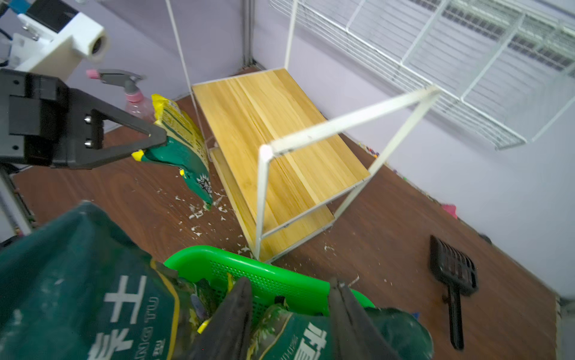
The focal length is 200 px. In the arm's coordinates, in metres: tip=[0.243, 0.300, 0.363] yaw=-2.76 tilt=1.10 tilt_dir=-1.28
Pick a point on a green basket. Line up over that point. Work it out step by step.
Green basket: at (248, 268)
Going straight down, the gripper lands at: (256, 320)
Error right in the image ≈ -0.023 m
Error up in the image ≈ 0.063 m
Image right, in the arm's axes = (cos(yaw), sin(yaw)) = (cos(-2.76), sin(-2.76)) = (-0.928, -0.372)
Image up, in the arm's axes = (-sin(yaw), cos(yaw)) = (0.372, -0.928)
Move = error right × image right + error up × image up = -0.023 × (-0.928, -0.372) + 0.063 × (0.372, -0.928) = (0.045, -0.050) m
Target = tip + move = (0.243, 0.300) + (0.045, -0.050) = (0.288, 0.250) m
Distance to move = √(0.045² + (-0.050)²) = 0.067 m
Lined up to begin with (within 0.02 m)? 0.067 ≥ 0.02, so no
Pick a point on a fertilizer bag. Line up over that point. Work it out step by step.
Fertilizer bag: at (183, 139)
Going straight down, the gripper lands at: (256, 320)
Error right in the image ≈ -0.123 m
Error up in the image ≈ 0.170 m
Image right, in the arm's axes = (cos(yaw), sin(yaw)) = (cos(-2.76), sin(-2.76)) = (-0.928, -0.372)
Image up, in the arm's axes = (-sin(yaw), cos(yaw)) = (0.372, -0.928)
Move = error right × image right + error up × image up = -0.123 × (-0.928, -0.372) + 0.170 × (0.372, -0.928) = (0.177, -0.112) m
Target = tip + move = (0.243, 0.300) + (0.177, -0.112) = (0.420, 0.188) m
Distance to move = √(0.177² + (-0.112)²) = 0.209 m
Lined up to begin with (within 0.02 m)? 0.209 ≥ 0.02, so no
